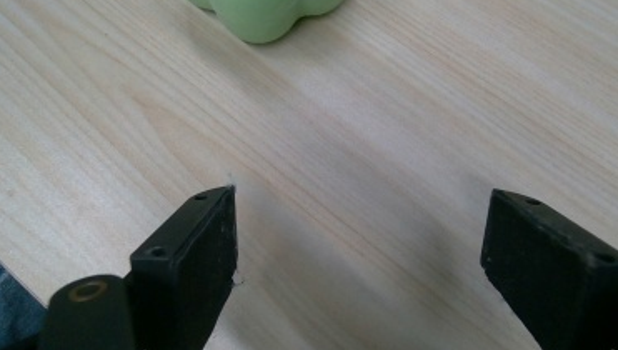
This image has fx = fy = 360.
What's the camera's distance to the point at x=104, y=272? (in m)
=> 0.118 m
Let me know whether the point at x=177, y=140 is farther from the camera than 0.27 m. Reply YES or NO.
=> NO
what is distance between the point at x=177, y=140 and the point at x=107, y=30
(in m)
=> 0.054 m
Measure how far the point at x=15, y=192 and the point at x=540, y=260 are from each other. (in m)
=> 0.157 m
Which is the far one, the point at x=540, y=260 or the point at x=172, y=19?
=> The point at x=172, y=19
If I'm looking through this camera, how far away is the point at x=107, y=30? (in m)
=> 0.140 m
